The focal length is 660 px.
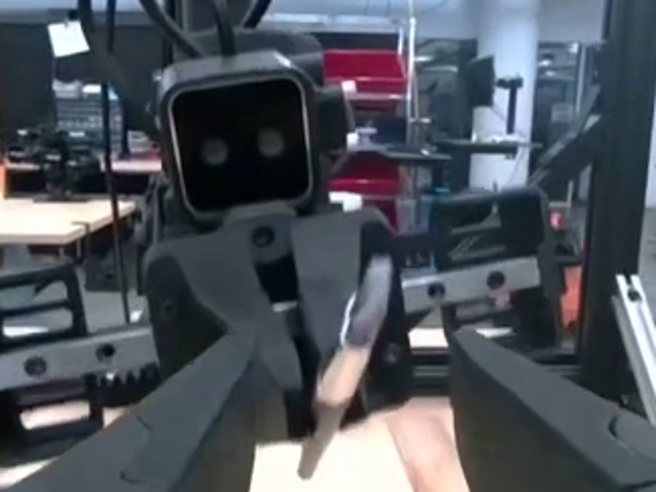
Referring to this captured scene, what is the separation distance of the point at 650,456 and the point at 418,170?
11.679 feet

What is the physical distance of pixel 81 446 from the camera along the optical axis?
0.07 meters

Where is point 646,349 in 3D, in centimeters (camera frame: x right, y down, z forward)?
(24.7, 8.1, 51.8)

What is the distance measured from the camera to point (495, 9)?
4.41m

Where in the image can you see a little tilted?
(340, 365)

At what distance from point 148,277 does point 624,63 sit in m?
0.46

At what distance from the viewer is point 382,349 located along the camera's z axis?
18.3 centimetres

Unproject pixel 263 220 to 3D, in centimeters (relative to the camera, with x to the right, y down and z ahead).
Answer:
(-1.9, -0.7, 18.6)

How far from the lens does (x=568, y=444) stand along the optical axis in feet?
0.23

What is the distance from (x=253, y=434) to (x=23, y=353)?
0.11 metres

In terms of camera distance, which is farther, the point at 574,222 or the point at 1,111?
the point at 1,111

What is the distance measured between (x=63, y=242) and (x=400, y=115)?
237.5cm

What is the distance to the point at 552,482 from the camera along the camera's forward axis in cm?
7.3

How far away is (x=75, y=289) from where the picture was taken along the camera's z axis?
19.4cm

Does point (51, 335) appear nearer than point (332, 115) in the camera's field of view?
Yes

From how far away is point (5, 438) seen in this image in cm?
18.8

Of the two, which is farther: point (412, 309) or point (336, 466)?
point (336, 466)

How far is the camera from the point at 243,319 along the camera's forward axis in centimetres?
15.3
